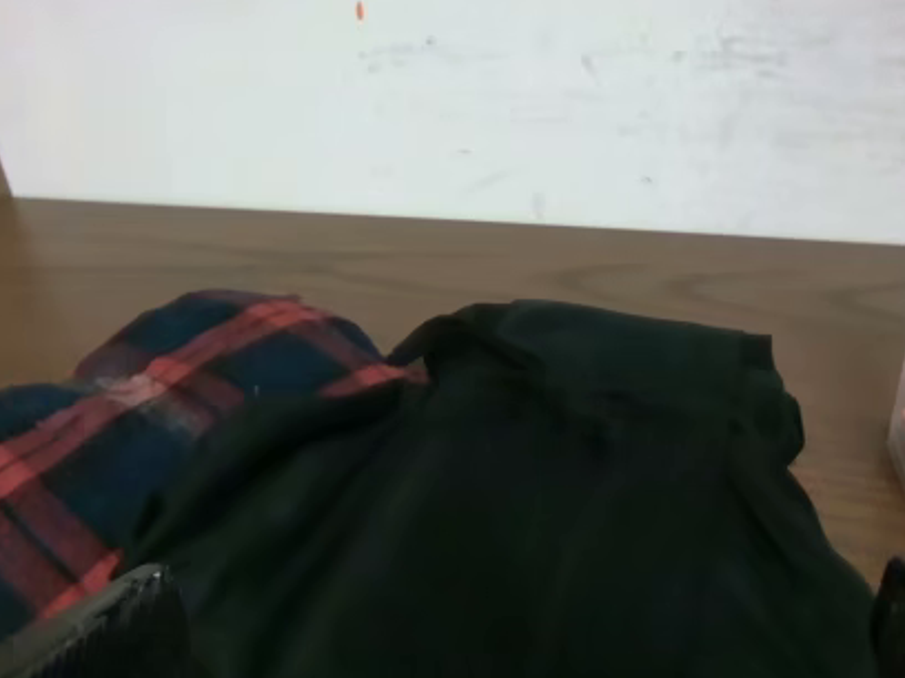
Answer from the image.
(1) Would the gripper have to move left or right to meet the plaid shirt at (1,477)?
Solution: left
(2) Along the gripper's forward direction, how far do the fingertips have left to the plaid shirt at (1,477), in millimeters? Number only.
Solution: 149
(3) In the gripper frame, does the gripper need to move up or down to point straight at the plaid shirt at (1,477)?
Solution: down
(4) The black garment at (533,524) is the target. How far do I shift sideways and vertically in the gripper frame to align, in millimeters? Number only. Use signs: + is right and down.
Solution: [8, 108]
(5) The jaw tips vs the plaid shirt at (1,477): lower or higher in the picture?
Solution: lower
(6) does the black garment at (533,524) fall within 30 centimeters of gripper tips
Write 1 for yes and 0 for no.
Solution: 1
